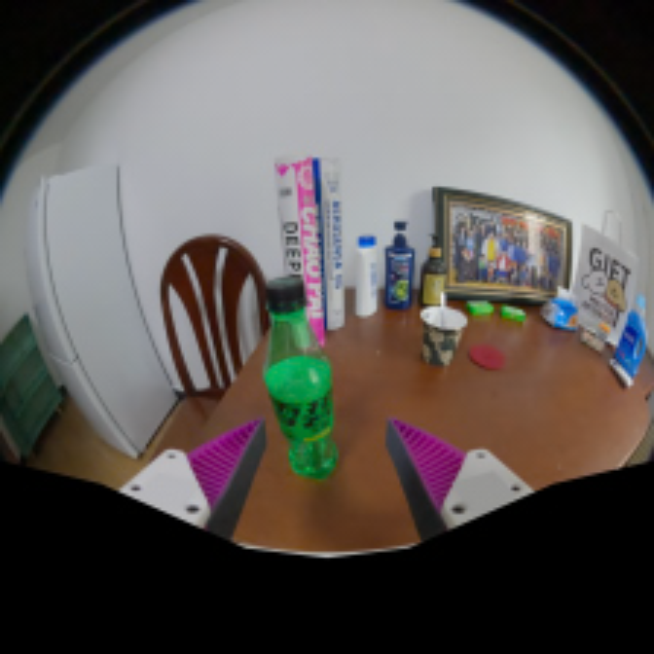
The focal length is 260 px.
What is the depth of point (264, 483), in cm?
28.0
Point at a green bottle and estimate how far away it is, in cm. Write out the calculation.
Location: (296, 372)
Edge pixels: (270, 387), (328, 369)
Span in pixels = √((328 - 270)² + (387 - 369)²) = 61 px
Actual span ≈ 5.2 cm
Depth = focal length · actual span / span in pixels = 260 · 5.2 / 61 = 22.2 cm
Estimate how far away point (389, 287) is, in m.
0.68
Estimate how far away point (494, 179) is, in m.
0.60
